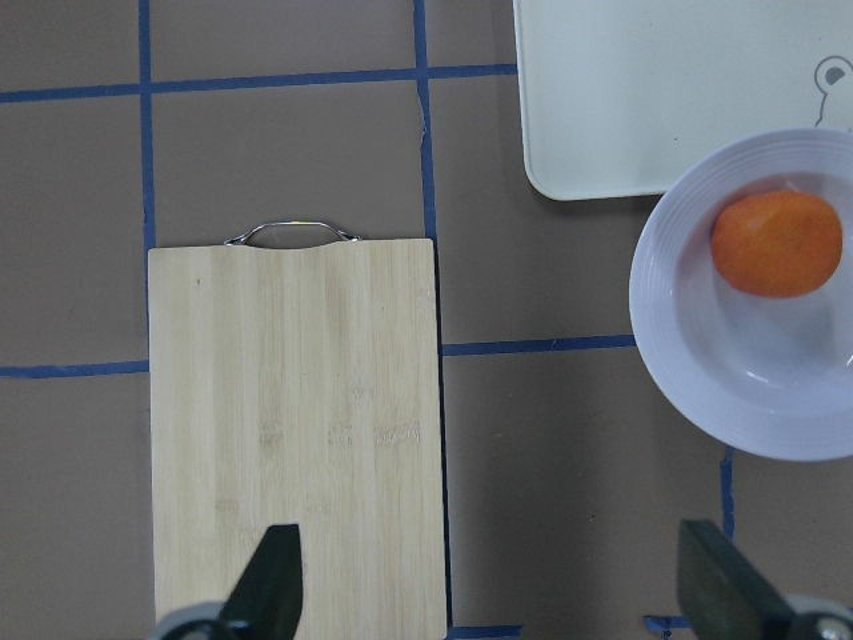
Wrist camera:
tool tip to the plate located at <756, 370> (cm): 41.2
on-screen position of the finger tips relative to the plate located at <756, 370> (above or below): below
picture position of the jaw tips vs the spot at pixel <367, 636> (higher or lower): higher
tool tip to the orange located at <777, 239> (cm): 36.3
